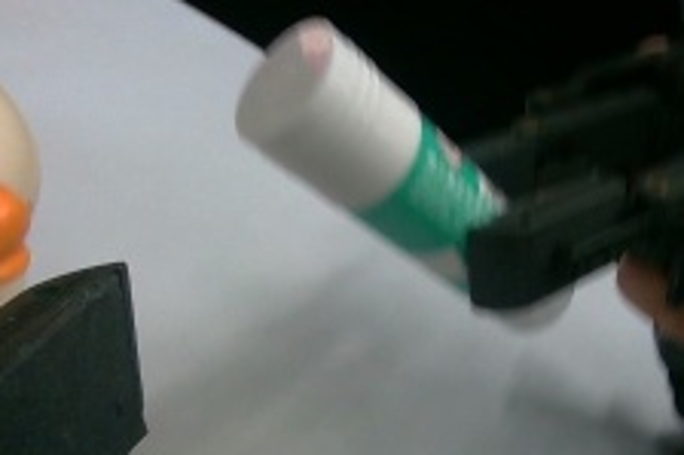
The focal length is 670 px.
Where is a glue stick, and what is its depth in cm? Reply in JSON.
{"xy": [328, 117], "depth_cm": 11.4}
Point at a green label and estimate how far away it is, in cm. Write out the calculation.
Location: (444, 200)
Edge pixels: (389, 237), (467, 159)
Size in the image = √((467 − 389)² + (237 − 159)²) = 110 px
Real size ≈ 2.4 cm
Distance from the camera = focal length × real size ÷ size in the image = 670 × 2.4 ÷ 110 = 14.6 cm
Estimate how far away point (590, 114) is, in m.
0.19
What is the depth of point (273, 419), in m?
0.25
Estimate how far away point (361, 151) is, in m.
0.12
